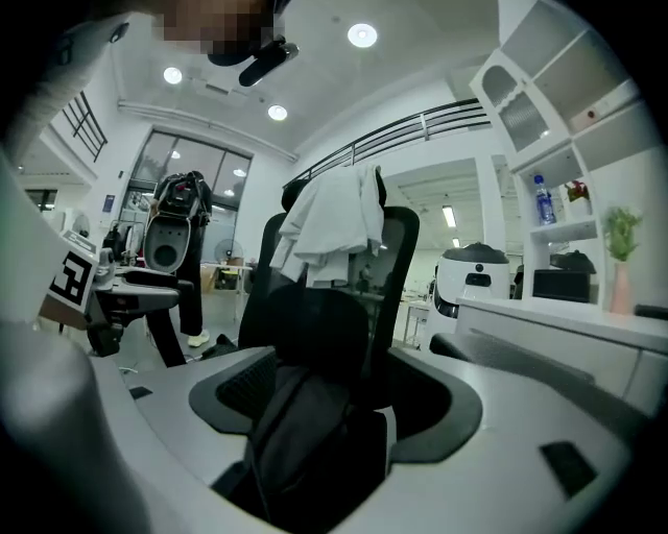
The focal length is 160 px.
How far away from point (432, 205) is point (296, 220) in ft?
12.58

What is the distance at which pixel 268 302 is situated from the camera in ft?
1.41

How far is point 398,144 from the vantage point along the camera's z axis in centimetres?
213.8

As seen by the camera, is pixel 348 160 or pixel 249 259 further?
pixel 249 259

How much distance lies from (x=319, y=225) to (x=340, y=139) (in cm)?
435.0

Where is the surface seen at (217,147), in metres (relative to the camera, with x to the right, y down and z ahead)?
(-3.523, -3.947, 3.599)

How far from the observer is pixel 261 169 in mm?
4465

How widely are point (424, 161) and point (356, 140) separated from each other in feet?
5.98

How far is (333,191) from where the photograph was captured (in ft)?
1.26

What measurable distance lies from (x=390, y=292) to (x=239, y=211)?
16.989 ft

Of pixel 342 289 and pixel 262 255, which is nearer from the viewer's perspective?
pixel 342 289

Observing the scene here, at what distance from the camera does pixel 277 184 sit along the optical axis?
490.9 centimetres

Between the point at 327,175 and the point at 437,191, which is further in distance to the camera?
the point at 437,191

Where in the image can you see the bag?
[308,418]

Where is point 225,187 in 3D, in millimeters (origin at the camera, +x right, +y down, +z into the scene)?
(-3176, -2619, 4032)

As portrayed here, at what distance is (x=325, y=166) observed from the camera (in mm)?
3540

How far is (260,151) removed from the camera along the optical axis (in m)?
4.30

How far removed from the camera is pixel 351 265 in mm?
391
